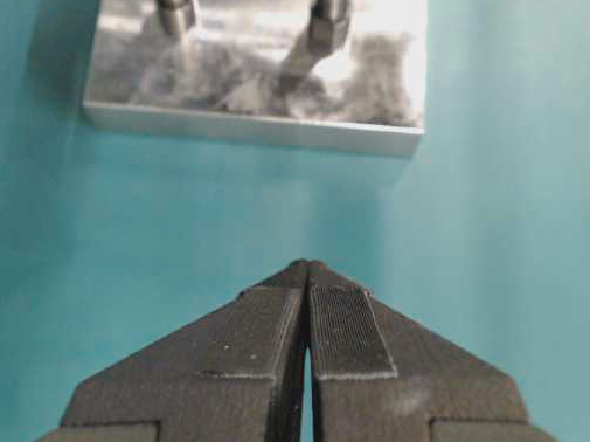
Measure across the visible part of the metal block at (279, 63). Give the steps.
Real span ≈ 14.9 cm
Edge pixels: (92, 61), (426, 66)
Span in the image = √((426 - 92)² + (66 - 61)²) = 334 px
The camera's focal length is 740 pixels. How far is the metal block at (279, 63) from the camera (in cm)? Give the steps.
Depth = focal length · real span / span in the image = 740 · 14.9 / 334 = 33.0 cm
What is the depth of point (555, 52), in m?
0.37
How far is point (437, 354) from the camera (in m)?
0.09
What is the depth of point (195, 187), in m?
0.33
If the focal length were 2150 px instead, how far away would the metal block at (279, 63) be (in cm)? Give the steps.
Depth = focal length · real span / span in the image = 2150 · 14.9 / 334 = 95.9 cm
